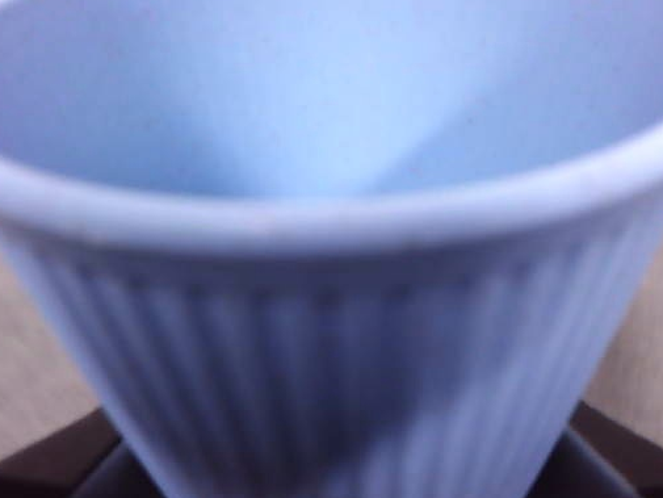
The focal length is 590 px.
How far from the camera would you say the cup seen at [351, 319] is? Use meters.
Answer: 0.049 meters
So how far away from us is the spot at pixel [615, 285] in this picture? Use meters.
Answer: 0.057 meters
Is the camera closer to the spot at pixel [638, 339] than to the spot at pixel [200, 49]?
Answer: nope
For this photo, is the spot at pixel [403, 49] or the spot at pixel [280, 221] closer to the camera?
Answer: the spot at pixel [280, 221]
